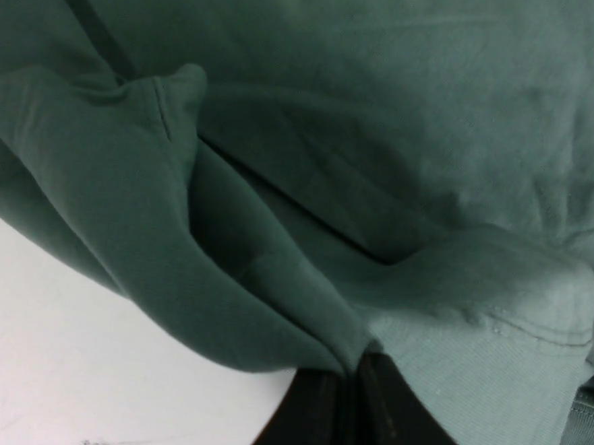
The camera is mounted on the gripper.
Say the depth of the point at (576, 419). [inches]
That's 8.7 inches.
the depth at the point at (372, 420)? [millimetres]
Close to 89 millimetres.
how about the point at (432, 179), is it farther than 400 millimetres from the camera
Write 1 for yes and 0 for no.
0
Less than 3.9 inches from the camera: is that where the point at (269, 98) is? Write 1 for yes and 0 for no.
0
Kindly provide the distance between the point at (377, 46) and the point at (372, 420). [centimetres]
They're about 15.9 centimetres apart.
